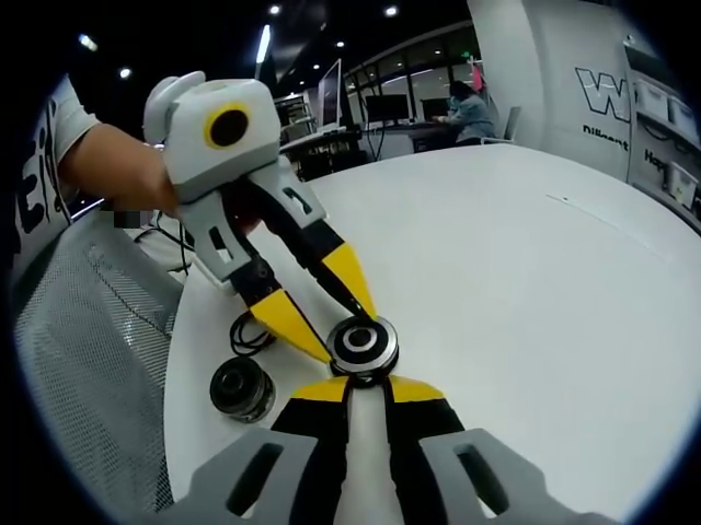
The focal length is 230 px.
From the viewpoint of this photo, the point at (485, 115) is 1.50 metres away.
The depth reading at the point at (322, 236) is 0.13 metres.
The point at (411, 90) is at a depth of 3.12 metres.
